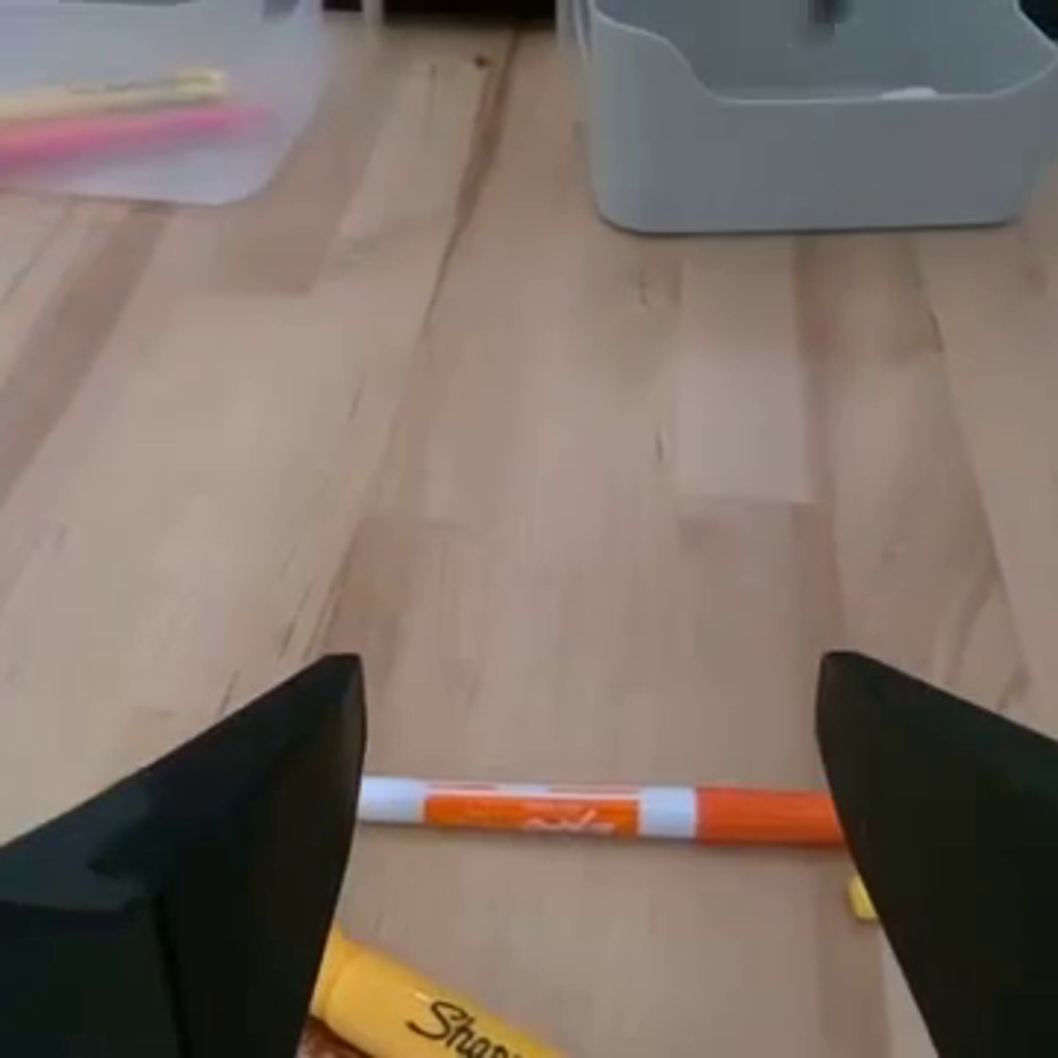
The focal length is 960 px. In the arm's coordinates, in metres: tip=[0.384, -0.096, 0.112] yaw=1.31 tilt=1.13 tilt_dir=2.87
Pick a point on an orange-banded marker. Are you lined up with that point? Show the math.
Orange-banded marker: at (692, 812)
Going straight down, the gripper lands at: (557, 1029)
Error right in the picture ~ 0.031 m
Error up in the picture ~ 0.042 m
Picture right, in the arm's axes = (cos(yaw), sin(yaw)) = (cos(1.31), sin(1.31)) = (0.258, 0.966)
Picture up, in the arm's axes = (-sin(yaw), cos(yaw)) = (-0.966, 0.258)
Move = error right * picture right + error up * picture up = 0.031 * (0.258, 0.966) + 0.042 * (-0.966, 0.258) = (-0.033, 0.041) m
New position = tip + move = (0.384, -0.096) + (-0.033, 0.041) = (0.351, -0.055) m
Length of the move = sqrt((-0.033)**2 + 0.041**2) = 0.053 m
Lined up (within 0.02 m)? 0.053 >= 0.02, so no
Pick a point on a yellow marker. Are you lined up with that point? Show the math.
Yellow marker: at (189, 86)
Going straight down, the gripper lands at: (557, 1029)
Error right in the picture ~ -0.135 m
Error up in the picture ~ 0.318 m
Picture right, in the arm's axes = (cos(yaw), sin(yaw)) = (cos(1.31), sin(1.31)) = (0.258, 0.966)
Picture up, in the arm's axes = (-sin(yaw), cos(yaw)) = (-0.966, 0.258)
Move = error right * picture right + error up * picture up = -0.135 * (0.258, 0.966) + 0.318 * (-0.966, 0.258) = (-0.342, -0.048) m
New position = tip + move = (0.384, -0.096) + (-0.342, -0.048) = (0.042, -0.144) m
Length of the move = sqrt((-0.342)**2 + (-0.048)**2) = 0.345 m
Lined up (within 0.02 m)? 0.345 >= 0.02, so no
